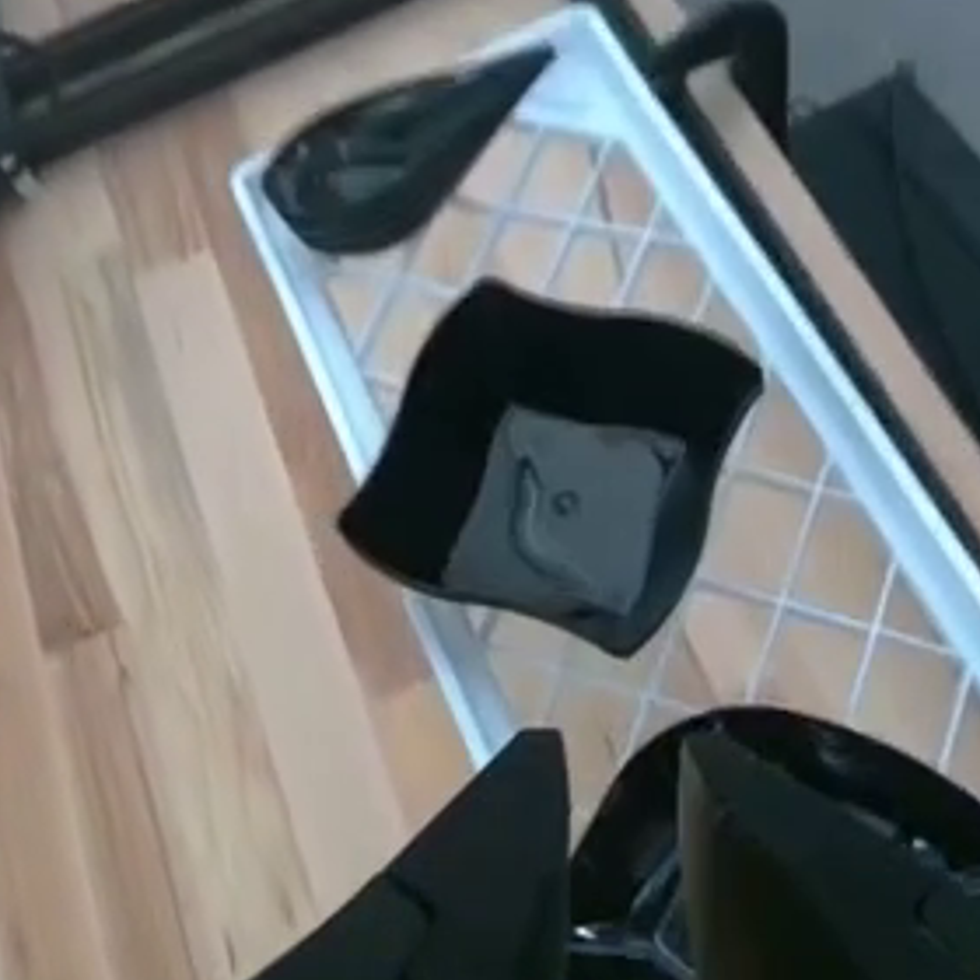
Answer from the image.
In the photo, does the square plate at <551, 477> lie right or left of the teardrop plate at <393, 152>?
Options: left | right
right
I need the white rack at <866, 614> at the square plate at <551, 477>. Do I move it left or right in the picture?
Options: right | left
left
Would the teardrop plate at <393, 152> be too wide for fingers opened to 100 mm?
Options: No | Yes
No
